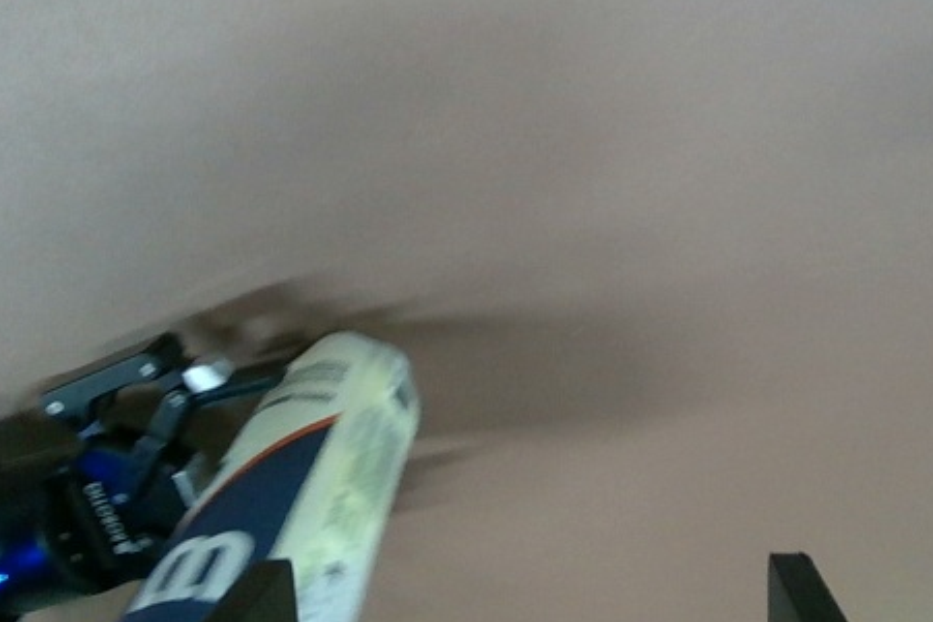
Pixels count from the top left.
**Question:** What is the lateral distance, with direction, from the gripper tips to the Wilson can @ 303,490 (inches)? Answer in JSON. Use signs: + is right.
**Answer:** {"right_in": -3.7}

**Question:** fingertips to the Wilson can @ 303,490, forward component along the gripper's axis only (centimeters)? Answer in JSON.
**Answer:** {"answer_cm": 13.6}

